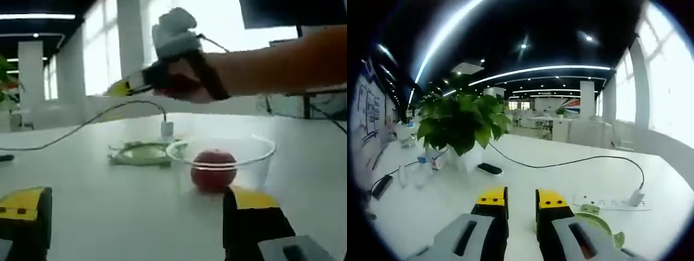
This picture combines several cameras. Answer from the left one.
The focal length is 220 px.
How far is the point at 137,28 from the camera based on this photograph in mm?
2431

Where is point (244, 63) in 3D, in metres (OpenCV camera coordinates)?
(0.092, -0.080, 0.252)

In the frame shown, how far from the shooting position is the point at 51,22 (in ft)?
12.60

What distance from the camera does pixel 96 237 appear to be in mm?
207

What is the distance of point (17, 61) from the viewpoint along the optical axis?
157.90 inches

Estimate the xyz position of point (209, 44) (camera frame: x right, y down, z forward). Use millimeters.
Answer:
(332, -716, 1717)

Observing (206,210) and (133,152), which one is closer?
(206,210)

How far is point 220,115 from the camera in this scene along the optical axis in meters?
1.14

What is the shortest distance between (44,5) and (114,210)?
425.3 centimetres

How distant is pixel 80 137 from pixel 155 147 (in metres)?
0.36

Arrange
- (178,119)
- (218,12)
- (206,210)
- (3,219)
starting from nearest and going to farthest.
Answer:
(3,219) → (206,210) → (178,119) → (218,12)

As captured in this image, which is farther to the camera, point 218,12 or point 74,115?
point 74,115

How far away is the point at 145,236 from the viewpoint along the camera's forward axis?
21.5 cm

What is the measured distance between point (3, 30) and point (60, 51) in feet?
6.68

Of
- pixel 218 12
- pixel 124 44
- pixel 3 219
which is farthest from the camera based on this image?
pixel 124 44

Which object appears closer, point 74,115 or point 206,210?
point 206,210

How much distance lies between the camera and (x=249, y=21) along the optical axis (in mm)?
915

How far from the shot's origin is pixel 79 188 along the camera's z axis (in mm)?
328

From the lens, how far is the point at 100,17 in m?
3.24

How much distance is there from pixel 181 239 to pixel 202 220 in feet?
0.14

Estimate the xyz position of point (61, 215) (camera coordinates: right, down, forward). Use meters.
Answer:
(-0.141, 0.118, 0.242)

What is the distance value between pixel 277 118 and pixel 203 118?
0.37m

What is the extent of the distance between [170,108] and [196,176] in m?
1.94
